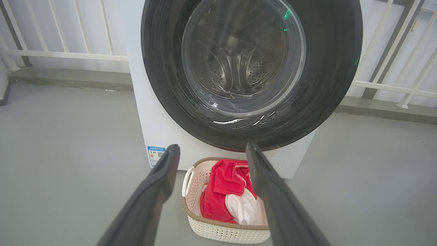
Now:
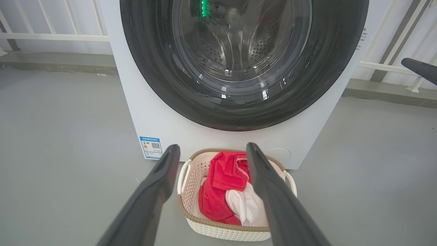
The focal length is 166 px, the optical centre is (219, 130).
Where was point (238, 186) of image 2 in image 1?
[237, 190]
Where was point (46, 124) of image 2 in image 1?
[57, 134]
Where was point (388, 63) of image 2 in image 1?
[377, 81]
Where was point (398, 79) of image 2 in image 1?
[388, 96]
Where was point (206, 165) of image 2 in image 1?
[207, 173]
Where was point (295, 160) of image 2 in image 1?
[289, 169]
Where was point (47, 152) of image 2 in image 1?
[58, 159]
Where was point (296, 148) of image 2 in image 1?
[290, 157]
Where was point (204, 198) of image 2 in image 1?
[205, 203]
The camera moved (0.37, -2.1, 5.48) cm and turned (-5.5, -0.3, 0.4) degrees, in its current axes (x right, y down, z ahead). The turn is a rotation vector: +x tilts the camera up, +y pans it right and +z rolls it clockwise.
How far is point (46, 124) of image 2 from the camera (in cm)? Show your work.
In image 1: (57, 134)
Lens distortion: too large to triangulate
Estimated depth ≈ 68.0 cm
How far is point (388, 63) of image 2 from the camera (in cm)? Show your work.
In image 1: (377, 81)
Lens distortion: too large to triangulate
Estimated depth ≈ 119.9 cm
